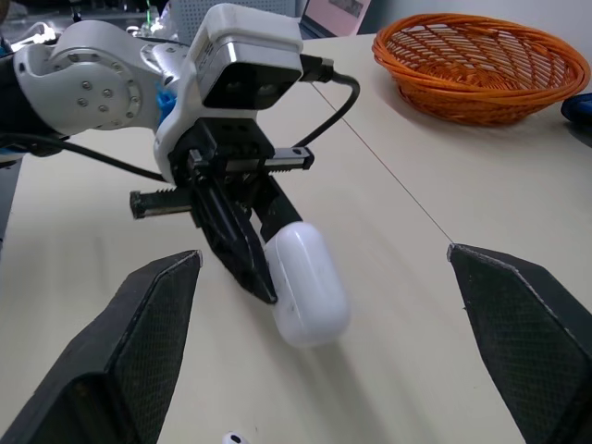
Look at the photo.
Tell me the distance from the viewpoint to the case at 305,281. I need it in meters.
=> 0.150 meters
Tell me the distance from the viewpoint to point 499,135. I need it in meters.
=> 0.470 meters
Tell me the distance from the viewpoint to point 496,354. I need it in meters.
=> 0.081 meters
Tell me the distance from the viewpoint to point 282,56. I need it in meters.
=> 0.158 meters
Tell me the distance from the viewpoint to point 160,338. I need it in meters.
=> 0.073 meters
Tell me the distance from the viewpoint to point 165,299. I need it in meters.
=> 0.076 meters
